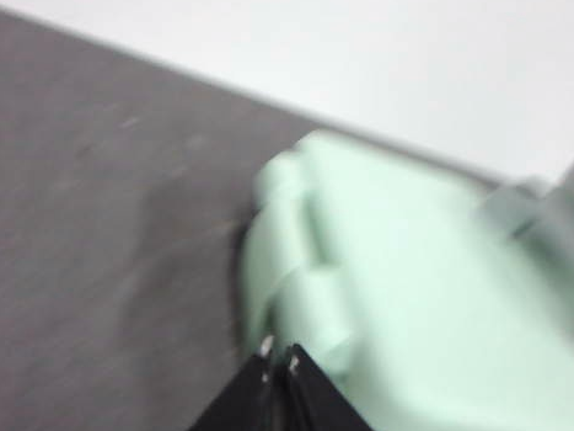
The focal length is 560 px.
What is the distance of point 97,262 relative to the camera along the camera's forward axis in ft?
1.103

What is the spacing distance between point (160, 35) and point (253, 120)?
15.4 cm

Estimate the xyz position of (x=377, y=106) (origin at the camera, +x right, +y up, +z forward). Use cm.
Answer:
(12.3, 14.8, 76.3)

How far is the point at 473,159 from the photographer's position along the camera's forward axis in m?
0.833

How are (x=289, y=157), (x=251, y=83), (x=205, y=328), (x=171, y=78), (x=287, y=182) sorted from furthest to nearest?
(x=251, y=83)
(x=171, y=78)
(x=289, y=157)
(x=287, y=182)
(x=205, y=328)

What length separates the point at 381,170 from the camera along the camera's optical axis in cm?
40.3

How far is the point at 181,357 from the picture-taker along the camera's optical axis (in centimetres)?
30.0

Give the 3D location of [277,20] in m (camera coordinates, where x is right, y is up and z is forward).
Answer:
(-0.012, 0.234, 0.679)

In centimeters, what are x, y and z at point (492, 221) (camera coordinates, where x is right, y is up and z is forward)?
(14.3, -0.4, 39.3)

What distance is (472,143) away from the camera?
0.819 m

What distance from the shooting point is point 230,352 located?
31.7 centimetres

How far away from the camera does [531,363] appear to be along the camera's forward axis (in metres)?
0.268

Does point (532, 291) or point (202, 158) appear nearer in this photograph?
point (532, 291)

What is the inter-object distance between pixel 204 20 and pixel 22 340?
0.492m

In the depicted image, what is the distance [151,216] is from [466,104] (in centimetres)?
53.6

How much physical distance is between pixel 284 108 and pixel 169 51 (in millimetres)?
158

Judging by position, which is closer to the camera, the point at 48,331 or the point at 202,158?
the point at 48,331

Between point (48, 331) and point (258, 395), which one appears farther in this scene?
point (48, 331)

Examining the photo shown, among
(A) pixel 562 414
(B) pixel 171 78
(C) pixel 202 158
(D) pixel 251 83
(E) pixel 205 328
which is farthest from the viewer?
(D) pixel 251 83

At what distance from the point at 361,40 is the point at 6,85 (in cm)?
41.8

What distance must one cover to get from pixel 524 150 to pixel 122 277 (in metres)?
0.691

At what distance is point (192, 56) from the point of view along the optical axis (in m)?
0.686

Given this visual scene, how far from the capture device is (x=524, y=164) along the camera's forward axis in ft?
2.800
